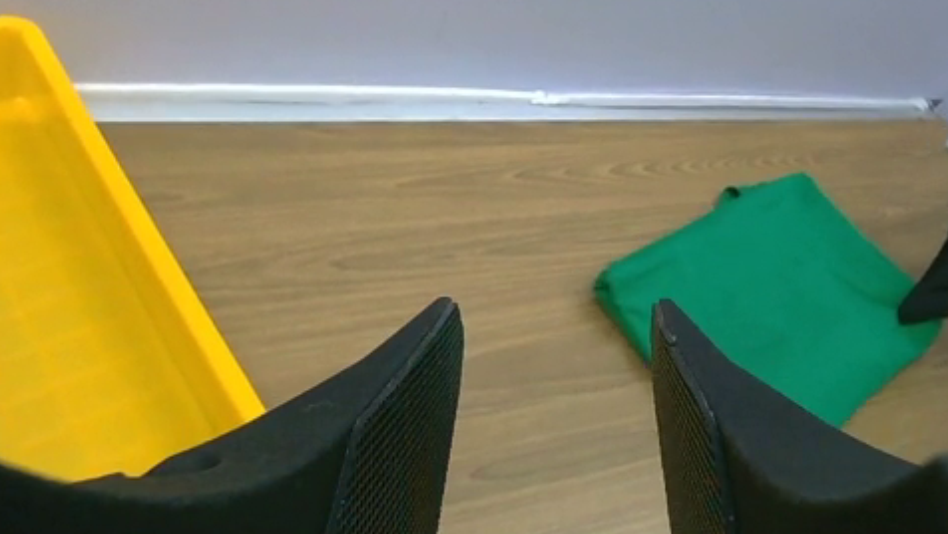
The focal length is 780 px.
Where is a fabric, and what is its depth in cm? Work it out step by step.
Location: (775, 273)
Opposite edges: (693, 223), (856, 407)
Size in the image = sqrt((856 - 693)^2 + (407 - 223)^2) = 246 px
Real size: about 19.5 cm
Distance from the camera = focal length * real size / size in the image = 780 * 19.5 / 246 = 61.8 cm
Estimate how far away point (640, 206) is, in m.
0.68
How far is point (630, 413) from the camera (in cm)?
53.4
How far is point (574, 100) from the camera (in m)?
0.75
